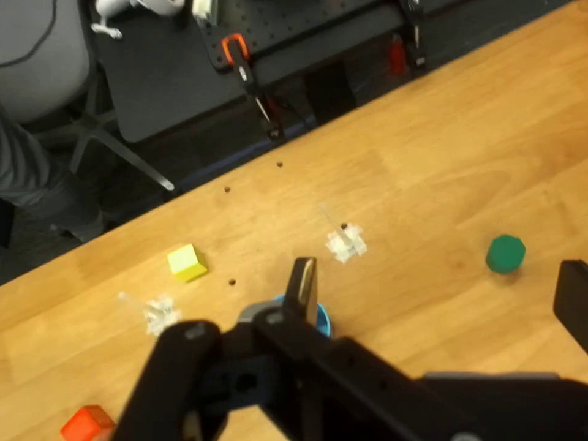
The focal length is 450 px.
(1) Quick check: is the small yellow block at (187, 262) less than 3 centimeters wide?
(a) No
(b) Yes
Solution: (a) No
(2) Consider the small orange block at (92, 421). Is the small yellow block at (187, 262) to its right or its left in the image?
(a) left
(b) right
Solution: (b) right
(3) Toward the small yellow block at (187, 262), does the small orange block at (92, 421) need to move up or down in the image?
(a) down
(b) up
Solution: (b) up
